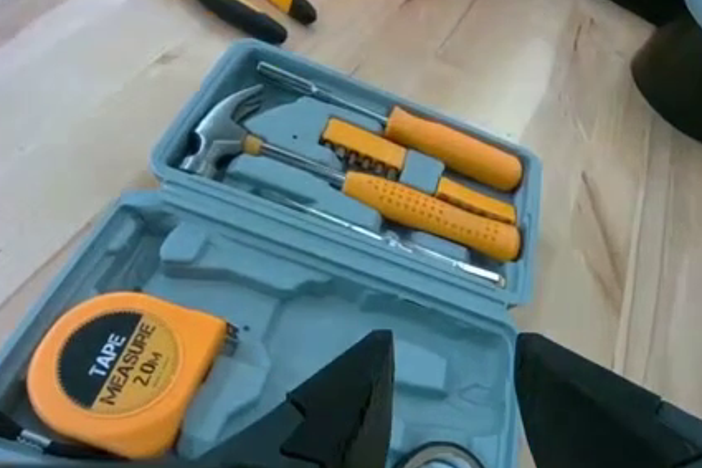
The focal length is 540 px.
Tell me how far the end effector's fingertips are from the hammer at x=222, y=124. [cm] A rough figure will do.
22 centimeters.
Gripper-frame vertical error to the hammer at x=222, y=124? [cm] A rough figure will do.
Up 3 centimeters.
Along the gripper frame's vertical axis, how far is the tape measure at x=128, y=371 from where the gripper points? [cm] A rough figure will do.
Down 5 centimeters.
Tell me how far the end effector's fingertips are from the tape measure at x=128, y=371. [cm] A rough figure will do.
15 centimeters.
